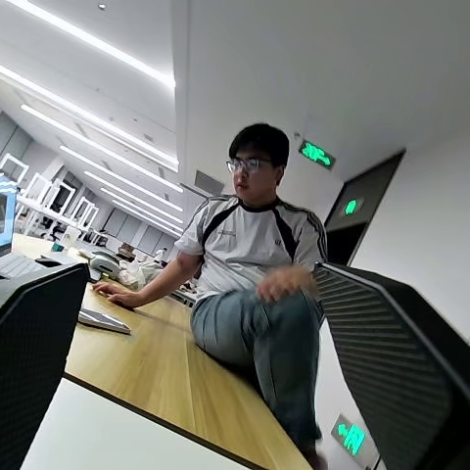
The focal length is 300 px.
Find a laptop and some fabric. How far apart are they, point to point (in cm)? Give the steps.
Laptop: at (6, 208), depth ≈ 82.4 cm
Fabric: at (241, 240), depth ≈ 108.5 cm
Gap in the image plane ≈ 68.6 cm
Depth gap = 108.5 − 82.4 = 26.1 cm
Total distance = √(gap in the image plane² + depth gap²) = √(68.6² + 26.1²) = 73.4 cm
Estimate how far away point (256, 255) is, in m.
1.052
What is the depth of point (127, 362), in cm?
58.6
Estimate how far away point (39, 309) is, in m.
0.074
